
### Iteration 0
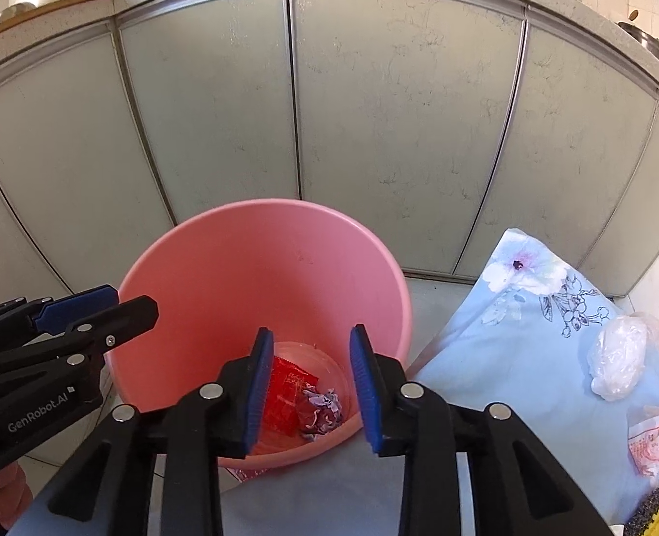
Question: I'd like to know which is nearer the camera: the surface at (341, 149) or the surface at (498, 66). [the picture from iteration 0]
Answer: Comparing how far the surface at (341, 149) and the surface at (498, 66) are from the camera, the nearer is the surface at (498, 66).


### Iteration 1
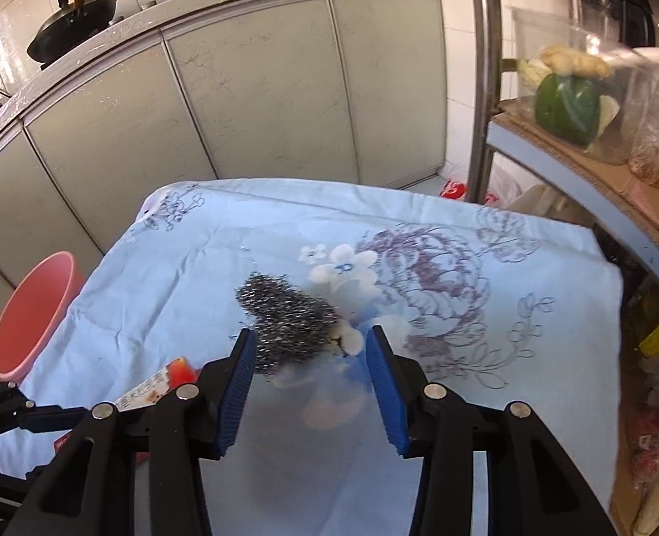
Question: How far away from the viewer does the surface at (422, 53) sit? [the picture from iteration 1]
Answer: In camera coordinates, the surface at (422, 53) has a depth of 68.6 cm.


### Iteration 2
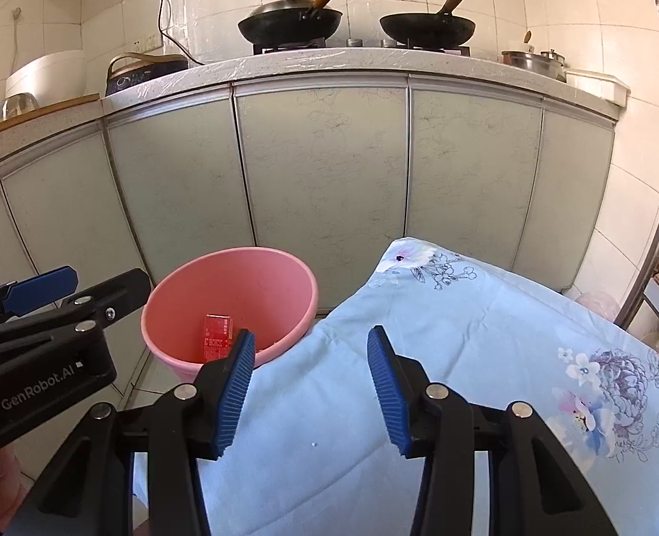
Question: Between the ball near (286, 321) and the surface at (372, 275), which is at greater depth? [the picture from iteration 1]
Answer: Of the ball near (286, 321) and the surface at (372, 275), the one sitting further away is the surface at (372, 275).

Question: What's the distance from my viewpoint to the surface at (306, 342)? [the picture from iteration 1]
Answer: The z-distance from the camera to the surface at (306, 342) is 18.8 cm.

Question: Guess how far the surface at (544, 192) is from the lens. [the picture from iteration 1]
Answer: Judging by eye, the surface at (544, 192) is 40.5 cm from the camera.

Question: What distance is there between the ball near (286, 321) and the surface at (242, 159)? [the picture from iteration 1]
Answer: The distance separating the ball near (286, 321) and the surface at (242, 159) is roughly 62.9 cm.

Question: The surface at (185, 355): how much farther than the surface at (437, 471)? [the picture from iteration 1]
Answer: From the camera, the surface at (185, 355) is more distant than the surface at (437, 471) by 15.3 cm.

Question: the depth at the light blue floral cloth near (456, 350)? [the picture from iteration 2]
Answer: The range from the camera to the light blue floral cloth near (456, 350) is 27.7 cm.

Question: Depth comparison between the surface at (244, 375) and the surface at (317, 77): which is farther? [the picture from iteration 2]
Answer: Of the surface at (244, 375) and the surface at (317, 77), the one sitting further away is the surface at (317, 77).

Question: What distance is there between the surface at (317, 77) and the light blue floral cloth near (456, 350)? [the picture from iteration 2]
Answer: The light blue floral cloth near (456, 350) lies at a distance from the surface at (317, 77) of about 58.0 cm.

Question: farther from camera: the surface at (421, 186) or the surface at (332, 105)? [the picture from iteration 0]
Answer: Looking at the surface at (421, 186) and the surface at (332, 105), the one further back is the surface at (421, 186).

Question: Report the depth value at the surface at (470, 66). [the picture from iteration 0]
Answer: In camera coordinates, the surface at (470, 66) has a depth of 37.2 cm.

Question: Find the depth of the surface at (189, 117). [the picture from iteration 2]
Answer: The surface at (189, 117) lies at roughly 57.8 cm from the camera.

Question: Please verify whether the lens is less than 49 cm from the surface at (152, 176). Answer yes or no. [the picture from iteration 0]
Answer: No.

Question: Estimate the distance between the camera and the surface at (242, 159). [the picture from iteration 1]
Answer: The surface at (242, 159) is at a depth of 69.8 cm.

